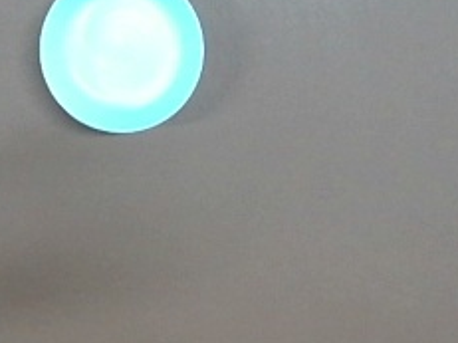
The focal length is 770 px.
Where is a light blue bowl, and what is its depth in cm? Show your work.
Position in the image: (121, 34)
Edges: (40, 49), (203, 49)
Apparent span = 203 - 40 = 163 px
True span ≈ 12.3 cm
Distance from the camera = focal length × true span / apparent span = 770 × 12.3 / 163 = 58.1 cm
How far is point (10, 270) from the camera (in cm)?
64.0
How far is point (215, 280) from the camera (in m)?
0.643
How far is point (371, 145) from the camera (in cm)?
62.0
